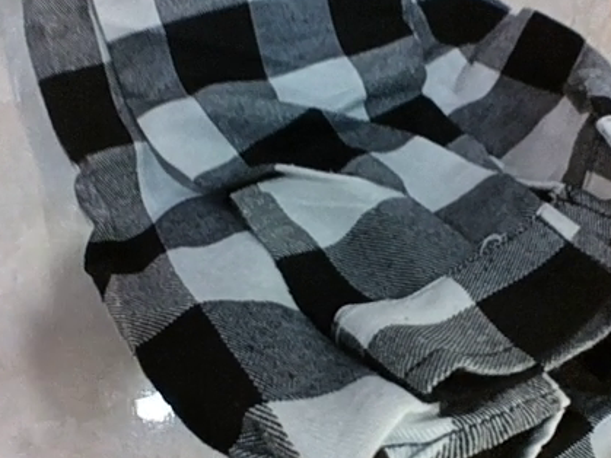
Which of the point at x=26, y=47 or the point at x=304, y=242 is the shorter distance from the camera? point at x=304, y=242
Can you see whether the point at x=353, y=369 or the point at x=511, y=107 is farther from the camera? point at x=511, y=107
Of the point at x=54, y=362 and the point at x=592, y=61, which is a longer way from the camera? point at x=54, y=362
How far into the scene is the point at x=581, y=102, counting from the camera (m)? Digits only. 0.164
